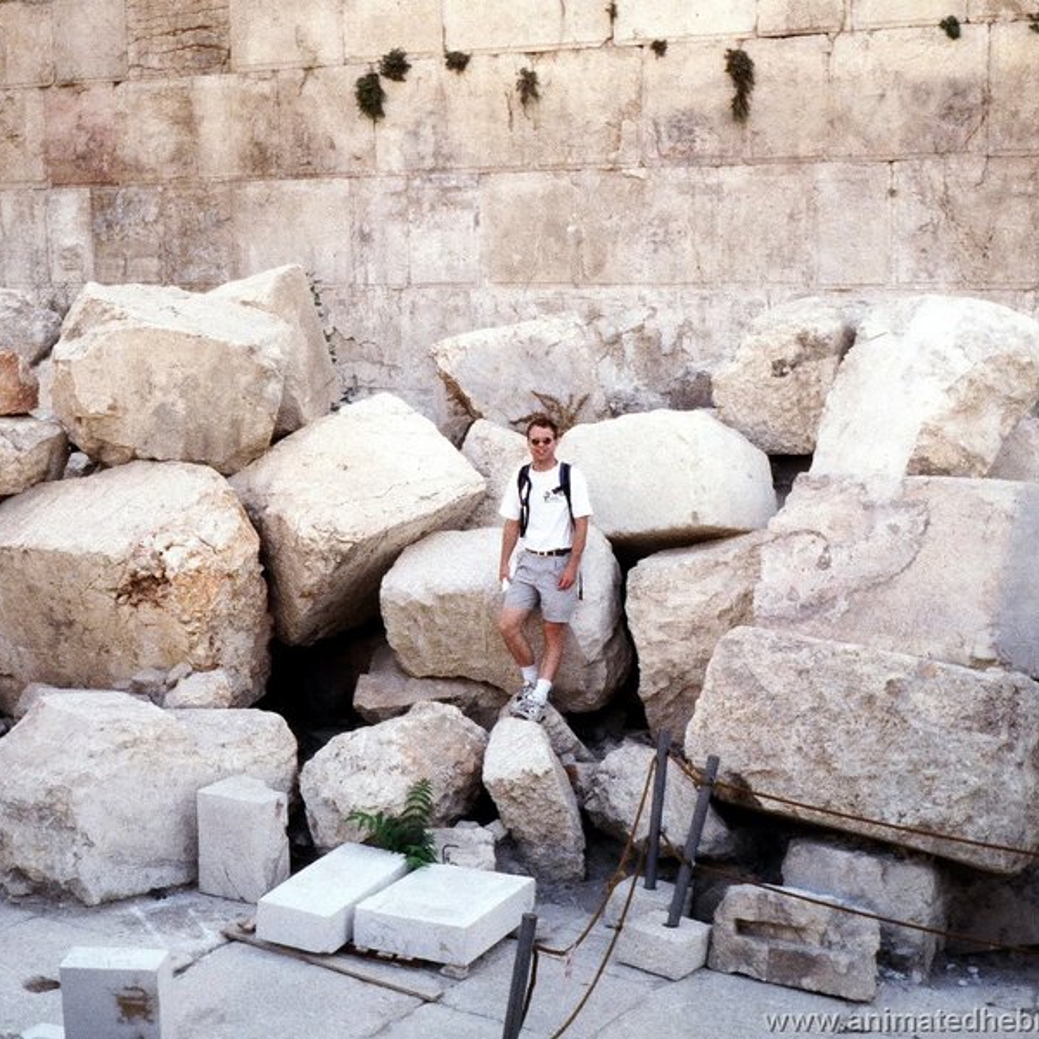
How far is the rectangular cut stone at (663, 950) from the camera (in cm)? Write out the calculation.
Edges: (621, 932), (707, 957)
Actual size ~ 32.0 cm
Size in the image = sqrt((707 - 621)**2 + (957 - 932)**2) = 90 px
Focal length ~ 1670 px
Distance from the camera = focal length * actual size / size in the image = 1670 * 32.0 / 90 = 593.8 cm
